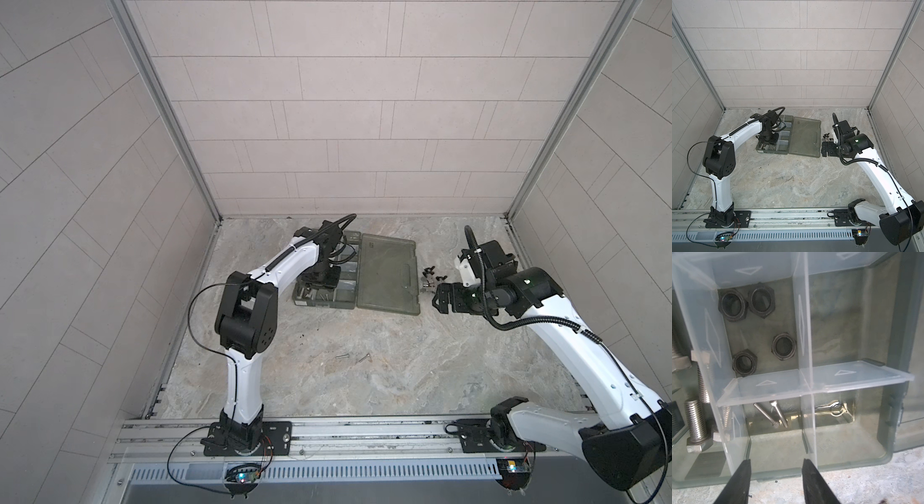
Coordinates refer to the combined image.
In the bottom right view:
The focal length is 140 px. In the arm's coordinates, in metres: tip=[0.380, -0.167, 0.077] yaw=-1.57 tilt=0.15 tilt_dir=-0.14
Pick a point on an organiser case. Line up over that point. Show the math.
Organiser case: at (887, 458)
Going straight down, the gripper lands at: (776, 413)
Error right in the picture ≈ 0.095 m
Error up in the picture ≈ -0.016 m
Picture right, in the arm's axes = (cos(yaw), sin(yaw)) = (cos(-1.57), sin(-1.57)) = (0.001, -1.000)
Picture up, in the arm's axes = (-sin(yaw), cos(yaw)) = (1.000, 0.001)
Move = error right × picture right + error up × picture up = 0.095 × (0.001, -1.000) + (-0.016) × (1.000, 0.001) = (-0.016, -0.095) m
New position = tip + move = (0.380, -0.167) + (-0.016, -0.095) = (0.364, -0.262) m
Length of the move = √((-0.016)² + (-0.095)²) = 0.096 m
Lined up before moving (within 0.02 m)? 0.096 ≥ 0.02, so no
